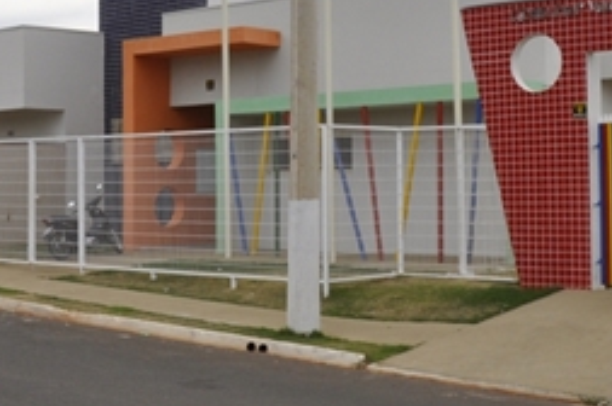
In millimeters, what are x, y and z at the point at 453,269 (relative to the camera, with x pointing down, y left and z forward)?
(903, -2024, 17206)

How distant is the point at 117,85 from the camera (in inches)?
1217

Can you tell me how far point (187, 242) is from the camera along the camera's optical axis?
18.1 metres

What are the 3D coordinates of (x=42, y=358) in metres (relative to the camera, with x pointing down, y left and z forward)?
(1.54, 2.61, 12.28)

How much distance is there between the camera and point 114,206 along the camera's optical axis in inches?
761

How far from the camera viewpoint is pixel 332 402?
10364 mm

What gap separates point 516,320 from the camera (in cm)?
1365

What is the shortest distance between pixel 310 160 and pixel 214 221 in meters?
4.50

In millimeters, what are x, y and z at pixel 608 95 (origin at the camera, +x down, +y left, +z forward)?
(-1761, -4917, 20196)

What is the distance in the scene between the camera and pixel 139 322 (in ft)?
47.7

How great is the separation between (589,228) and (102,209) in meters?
8.13

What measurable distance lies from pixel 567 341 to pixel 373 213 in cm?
617

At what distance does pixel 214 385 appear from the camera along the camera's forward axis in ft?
36.2

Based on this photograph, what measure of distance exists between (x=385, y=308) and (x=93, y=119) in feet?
56.0

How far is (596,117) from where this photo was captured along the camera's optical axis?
14.8 metres

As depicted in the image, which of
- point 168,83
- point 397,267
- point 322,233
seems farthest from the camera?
point 168,83

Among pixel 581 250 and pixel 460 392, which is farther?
pixel 581 250

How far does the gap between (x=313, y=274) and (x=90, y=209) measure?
709cm

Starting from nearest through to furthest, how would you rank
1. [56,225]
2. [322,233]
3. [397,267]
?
[322,233] → [397,267] → [56,225]

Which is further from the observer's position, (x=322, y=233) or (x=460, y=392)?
(x=322, y=233)

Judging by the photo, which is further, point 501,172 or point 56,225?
point 56,225

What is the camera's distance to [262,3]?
79.8ft

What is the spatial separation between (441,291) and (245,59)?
34.4 ft
